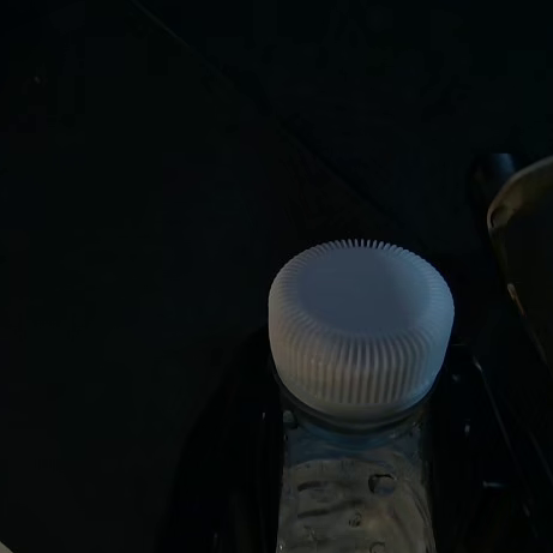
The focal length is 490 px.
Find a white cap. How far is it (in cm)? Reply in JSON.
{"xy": [360, 308], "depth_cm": 7.2}
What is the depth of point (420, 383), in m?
0.07
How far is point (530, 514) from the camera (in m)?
0.06
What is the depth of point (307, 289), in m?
0.07
